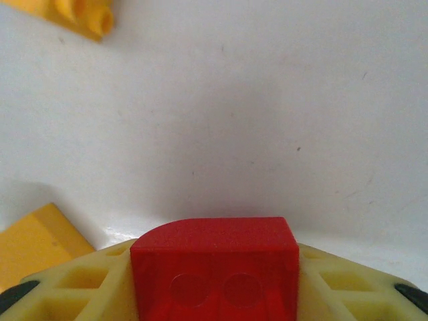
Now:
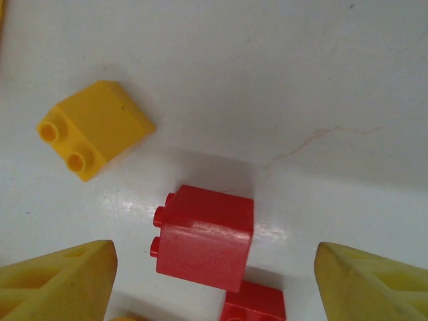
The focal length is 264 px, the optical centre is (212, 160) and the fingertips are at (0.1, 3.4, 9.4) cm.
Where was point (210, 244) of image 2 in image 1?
out of view
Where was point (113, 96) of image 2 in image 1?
[43, 230]
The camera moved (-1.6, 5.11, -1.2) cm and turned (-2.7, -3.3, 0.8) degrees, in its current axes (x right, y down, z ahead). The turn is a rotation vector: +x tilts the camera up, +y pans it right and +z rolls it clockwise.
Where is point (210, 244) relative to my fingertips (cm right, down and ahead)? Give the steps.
In image 1: out of view, so can't triangulate
Estimated depth ≈ 10.8 cm
Right of the camera = (x - centre x) × depth / focal length = (210 - 212) × 10.8 / 264 = -0.1 cm
Down from the camera = (y - centre y) × depth / focal length = (244 - 160) × 10.8 / 264 = 3.4 cm
From the fingertips = (right, down, depth) - fingertips = (-0.1, 3.4, 10.8) - (0.1, 3.4, 9.4) = (-0.2, 0.0, 1.4) cm
If I closed now, would that point be between the fingertips? maybe
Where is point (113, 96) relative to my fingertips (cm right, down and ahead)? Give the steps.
In image 1: (43, 230)
Lens distortion: small
With the camera's turn undone = (43, 230) rotated by (2.7, 3.3, -0.8) degrees = (66, 217)
Disparity in y = 217 - 96 = 121 px
Pixels from centre = 217 - 160 = 57 px
Depth = (focal length × move down - pixels from centre × move ahead) / disparity = (264 × 5.11 - 57 × (-1.2)) / 121 = (1349.04 - (-68.4)) / 121 = 1417.44 / 121 = 11.7 cm
Right of the camera = (x - centre x) × depth / focal length = (113 - 212) × 11.7 / 264 = -4.4 cm
Down from the camera = (y - centre y) × depth / focal length = (96 - 160) × 11.7 / 264 = -2.8 cm
From the fingertips = (right, down, depth) - fingertips = (-4.4, -2.8, 11.7) - (0.1, 3.4, 9.4) = (-4.5, -6.2, 2.3) cm
If I closed now, would that point be between the fingertips? no
